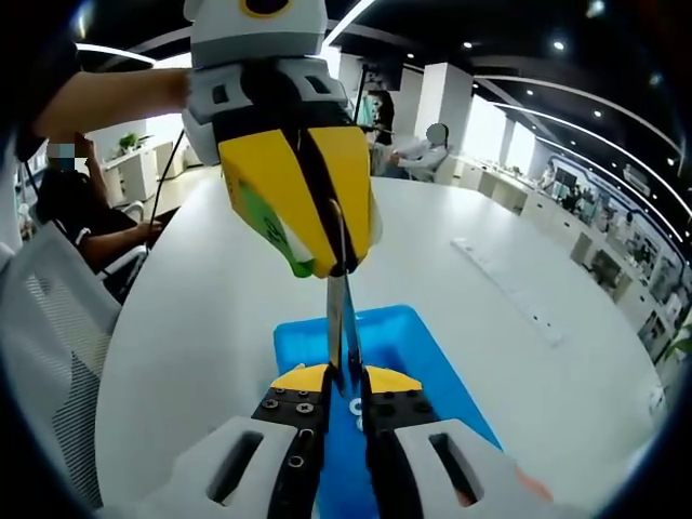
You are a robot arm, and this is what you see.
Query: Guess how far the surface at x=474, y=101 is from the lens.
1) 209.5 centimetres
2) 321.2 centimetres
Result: 2) 321.2 centimetres
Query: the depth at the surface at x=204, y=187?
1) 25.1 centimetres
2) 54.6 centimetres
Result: 2) 54.6 centimetres
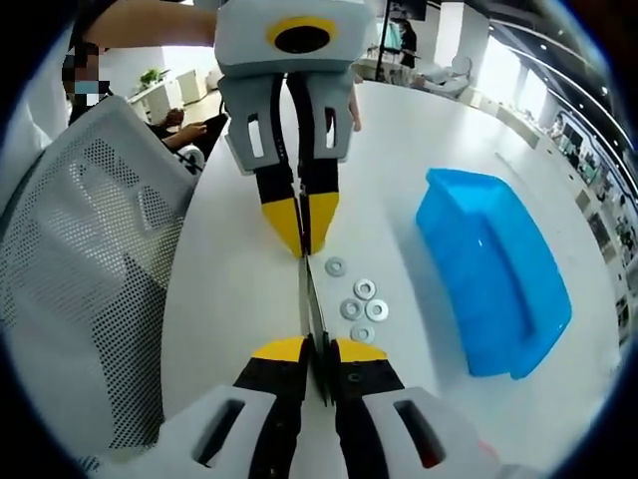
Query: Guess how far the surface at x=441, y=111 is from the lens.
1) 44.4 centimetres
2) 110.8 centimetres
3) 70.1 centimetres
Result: 1) 44.4 centimetres
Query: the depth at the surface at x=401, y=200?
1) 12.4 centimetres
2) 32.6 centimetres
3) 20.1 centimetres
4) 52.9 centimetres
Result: 3) 20.1 centimetres
